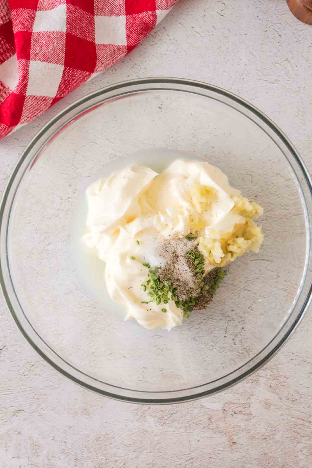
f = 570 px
Query: Estimate the distance from the camera to the white creamy mixture.
Result: Looking through the camera, the white creamy mixture is about 0.417 m away.
Query: From this vantage point, how far off is the spot at (240, 155)?
Result: The distance from the camera to the spot at (240, 155) is 0.452 m.
Query: distance camera the spot at (154, 348)
Result: The scene depth at the spot at (154, 348) is 0.451 m.
Query: 0.3 m — is the spot at (153, 63) closer than that to the camera? Write 1 for yes and 0 for no.
Result: 0
Query: I'd like the distance from the camera to the spot at (121, 201).
Result: In camera coordinates, the spot at (121, 201) has a depth of 0.416 m.
Query: In three-dimensional space, how far apart are the spot at (153, 63) and the white creamy mixture at (165, 217)?
Result: The Euclidean distance from the spot at (153, 63) to the white creamy mixture at (165, 217) measures 0.143 m.
